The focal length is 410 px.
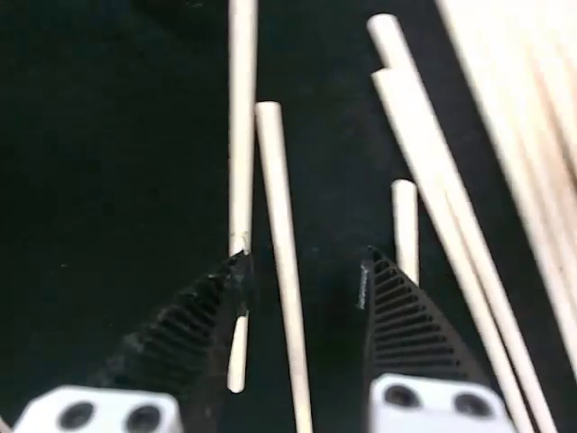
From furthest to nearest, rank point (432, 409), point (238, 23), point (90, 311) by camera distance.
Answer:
point (90, 311), point (238, 23), point (432, 409)

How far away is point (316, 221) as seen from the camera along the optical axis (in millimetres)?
136

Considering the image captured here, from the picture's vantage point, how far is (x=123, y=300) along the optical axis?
14.5 cm

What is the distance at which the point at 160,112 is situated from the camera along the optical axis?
4.91 inches

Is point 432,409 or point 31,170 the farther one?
point 31,170

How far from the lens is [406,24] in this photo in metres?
0.118

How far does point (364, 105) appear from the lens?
0.125 m

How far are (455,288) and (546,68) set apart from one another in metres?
0.075

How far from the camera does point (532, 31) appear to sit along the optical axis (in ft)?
0.385

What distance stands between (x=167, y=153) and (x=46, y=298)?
0.069 meters

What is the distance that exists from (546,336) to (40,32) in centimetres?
19.6

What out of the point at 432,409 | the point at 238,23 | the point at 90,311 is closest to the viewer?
the point at 432,409

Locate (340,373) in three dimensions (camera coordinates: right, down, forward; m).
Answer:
(0.021, 0.062, 0.155)

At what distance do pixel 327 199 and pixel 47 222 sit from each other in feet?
0.304

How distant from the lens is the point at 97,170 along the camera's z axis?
0.427 ft

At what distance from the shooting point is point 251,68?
0.397 feet

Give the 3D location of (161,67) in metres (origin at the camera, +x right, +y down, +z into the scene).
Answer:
(-0.036, -0.042, 0.121)

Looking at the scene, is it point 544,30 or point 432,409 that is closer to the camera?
point 432,409

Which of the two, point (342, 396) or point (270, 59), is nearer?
point (270, 59)

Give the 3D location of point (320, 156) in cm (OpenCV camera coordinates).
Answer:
(1.2, -1.7, 12.9)

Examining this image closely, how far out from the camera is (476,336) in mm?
150

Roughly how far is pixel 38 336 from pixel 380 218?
129 millimetres

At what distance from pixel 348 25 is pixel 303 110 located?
0.087 ft
